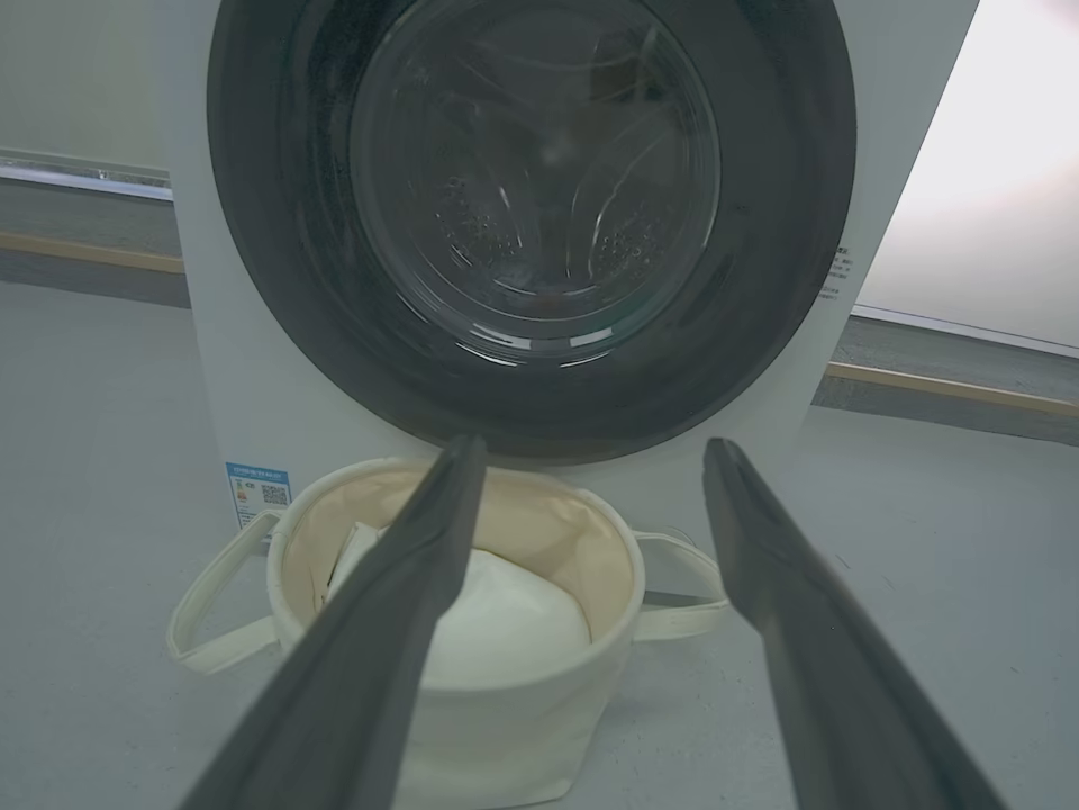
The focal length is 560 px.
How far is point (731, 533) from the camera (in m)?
0.086
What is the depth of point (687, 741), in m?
0.583
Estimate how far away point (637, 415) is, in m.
0.525
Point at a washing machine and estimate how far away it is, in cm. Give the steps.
Pixel: (538, 200)
Endpoints: (187, 273), (863, 273)
Apparent span = 863 - 187 = 676 px
Real span ≈ 60.8 cm
Distance = focal length × real span / apparent span = 560 × 60.8 / 676 = 50.4 cm
